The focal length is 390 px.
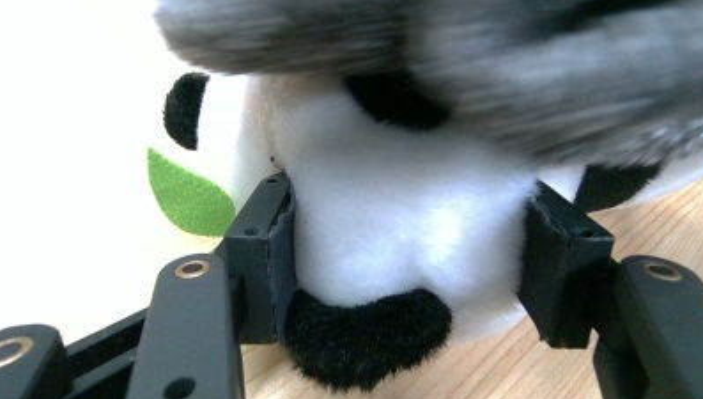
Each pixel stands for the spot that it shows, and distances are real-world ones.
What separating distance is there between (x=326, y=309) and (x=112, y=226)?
4.89 inches

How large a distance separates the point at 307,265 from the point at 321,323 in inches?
0.52

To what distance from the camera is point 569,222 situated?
74mm

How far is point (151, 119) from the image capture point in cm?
20.6

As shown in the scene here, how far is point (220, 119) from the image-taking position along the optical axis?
0.129m

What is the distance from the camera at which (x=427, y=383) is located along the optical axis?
0.448 feet

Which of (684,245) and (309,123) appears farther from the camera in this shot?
(684,245)

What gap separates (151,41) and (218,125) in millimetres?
168

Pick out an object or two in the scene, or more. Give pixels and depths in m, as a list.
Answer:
- panda plush (401, 222): 0.097 m

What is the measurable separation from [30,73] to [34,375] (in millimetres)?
239

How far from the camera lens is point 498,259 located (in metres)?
0.084

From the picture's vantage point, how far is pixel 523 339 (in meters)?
0.150

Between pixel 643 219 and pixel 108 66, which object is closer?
pixel 643 219

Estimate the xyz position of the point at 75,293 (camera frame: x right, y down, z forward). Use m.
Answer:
(-0.103, 0.035, 0.144)

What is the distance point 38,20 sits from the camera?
0.831 ft

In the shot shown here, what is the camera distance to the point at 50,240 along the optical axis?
15.7cm

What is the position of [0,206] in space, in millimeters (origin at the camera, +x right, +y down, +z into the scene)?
(-148, 3, 164)

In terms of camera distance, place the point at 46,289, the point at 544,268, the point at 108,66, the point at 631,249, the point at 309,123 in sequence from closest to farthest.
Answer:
the point at 544,268, the point at 309,123, the point at 46,289, the point at 631,249, the point at 108,66
